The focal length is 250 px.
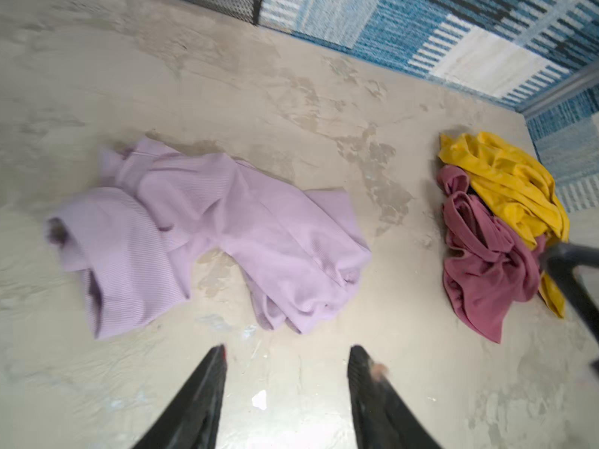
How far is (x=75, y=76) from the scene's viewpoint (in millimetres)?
294

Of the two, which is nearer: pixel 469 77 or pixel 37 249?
pixel 37 249

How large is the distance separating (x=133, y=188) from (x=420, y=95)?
0.575 meters

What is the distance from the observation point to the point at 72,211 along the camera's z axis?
19.4cm

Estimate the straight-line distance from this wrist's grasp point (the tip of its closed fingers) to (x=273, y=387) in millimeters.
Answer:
244

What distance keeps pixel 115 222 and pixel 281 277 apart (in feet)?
0.594

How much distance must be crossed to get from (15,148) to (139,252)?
191 millimetres

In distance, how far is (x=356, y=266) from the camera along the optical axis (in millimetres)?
353

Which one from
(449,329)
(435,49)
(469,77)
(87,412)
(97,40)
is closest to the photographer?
(87,412)

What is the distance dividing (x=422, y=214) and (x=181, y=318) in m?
0.416

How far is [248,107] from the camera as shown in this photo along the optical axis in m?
0.378

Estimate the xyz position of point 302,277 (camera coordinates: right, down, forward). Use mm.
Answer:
(2, 62, 316)

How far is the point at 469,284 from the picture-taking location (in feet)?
1.419

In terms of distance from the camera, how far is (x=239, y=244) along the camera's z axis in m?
0.292

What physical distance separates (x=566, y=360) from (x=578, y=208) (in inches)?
13.71

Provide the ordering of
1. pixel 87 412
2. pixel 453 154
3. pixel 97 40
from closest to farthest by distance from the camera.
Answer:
pixel 87 412
pixel 97 40
pixel 453 154

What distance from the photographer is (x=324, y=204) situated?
390 millimetres

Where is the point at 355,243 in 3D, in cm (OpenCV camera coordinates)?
(7.6, 2.4, 35.4)

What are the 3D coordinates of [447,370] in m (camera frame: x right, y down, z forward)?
(0.225, 0.207, 0.403)

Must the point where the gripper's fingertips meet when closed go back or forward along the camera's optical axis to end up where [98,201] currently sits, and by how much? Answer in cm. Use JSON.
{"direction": "forward", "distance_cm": 10.8}

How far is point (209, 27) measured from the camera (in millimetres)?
388

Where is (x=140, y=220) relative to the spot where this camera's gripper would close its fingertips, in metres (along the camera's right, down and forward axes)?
(-0.139, -0.052, 0.127)

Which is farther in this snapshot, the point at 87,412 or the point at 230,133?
the point at 230,133

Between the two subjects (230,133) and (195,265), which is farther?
(230,133)

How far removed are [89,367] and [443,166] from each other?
61.8cm

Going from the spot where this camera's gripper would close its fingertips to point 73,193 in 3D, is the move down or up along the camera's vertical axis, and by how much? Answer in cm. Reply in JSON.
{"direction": "up", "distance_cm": 8.0}

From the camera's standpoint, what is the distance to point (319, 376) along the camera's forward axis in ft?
1.066
